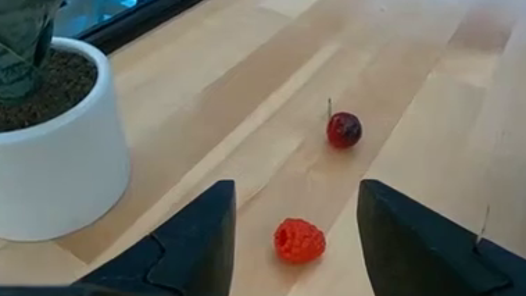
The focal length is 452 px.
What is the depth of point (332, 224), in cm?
25.5
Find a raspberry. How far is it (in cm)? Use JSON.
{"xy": [298, 241], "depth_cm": 23.0}
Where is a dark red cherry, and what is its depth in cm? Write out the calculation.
Pixel: (343, 129)
Edges: (327, 125), (361, 125)
Span in the image = 361 - 327 = 34 px
True span ≈ 2.3 cm
Depth = focal length × true span / span in the image = 452 × 2.3 / 34 = 30.6 cm
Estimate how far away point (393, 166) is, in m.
0.292
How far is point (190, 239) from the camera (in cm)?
7.4
